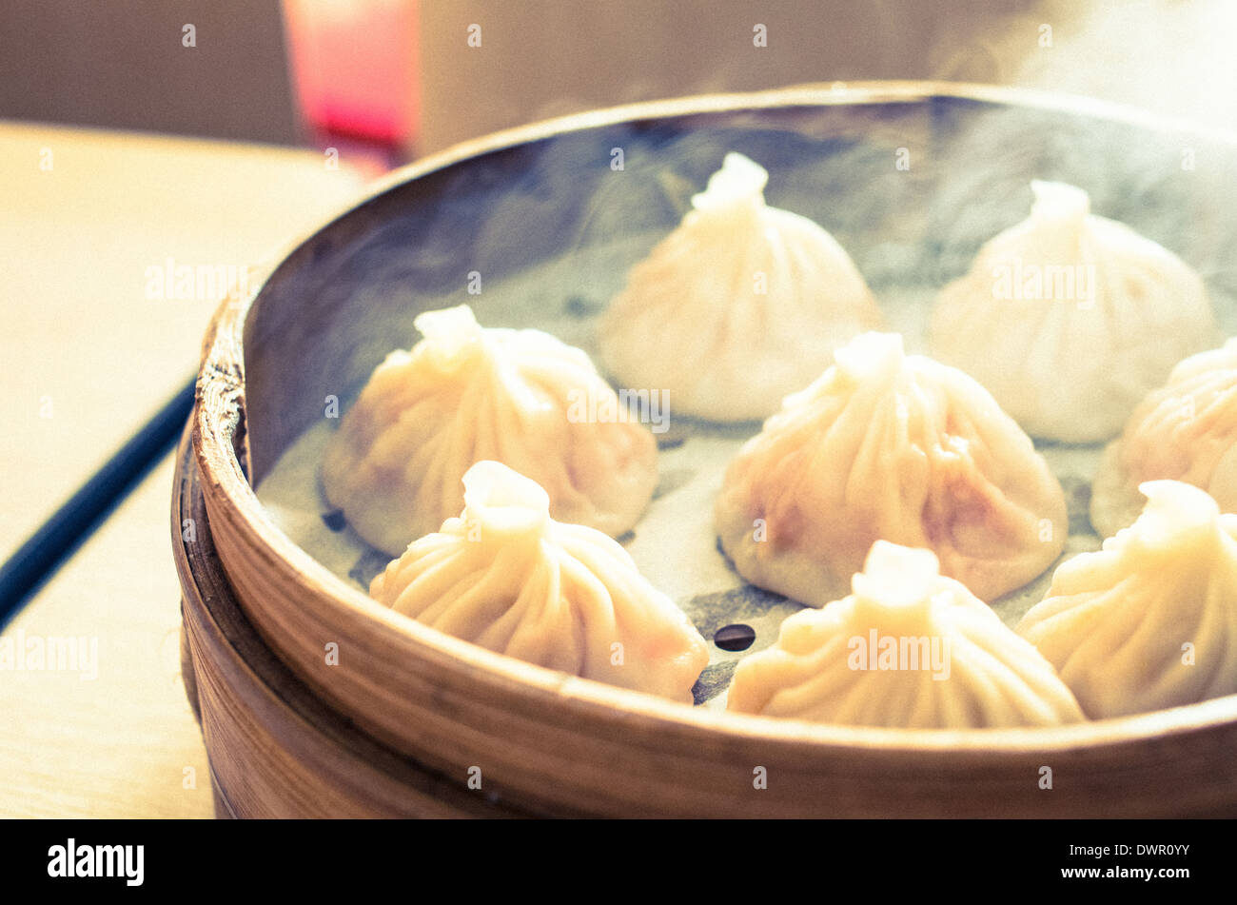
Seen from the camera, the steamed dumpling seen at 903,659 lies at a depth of 25.3 cm.
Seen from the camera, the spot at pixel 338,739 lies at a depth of 23.2 cm.
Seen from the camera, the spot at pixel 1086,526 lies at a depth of 32.8 cm.
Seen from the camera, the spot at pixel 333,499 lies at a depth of 32.9 cm.
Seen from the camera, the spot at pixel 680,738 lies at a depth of 20.9 cm.
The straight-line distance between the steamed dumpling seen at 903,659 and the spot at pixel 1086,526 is 8.9 cm.
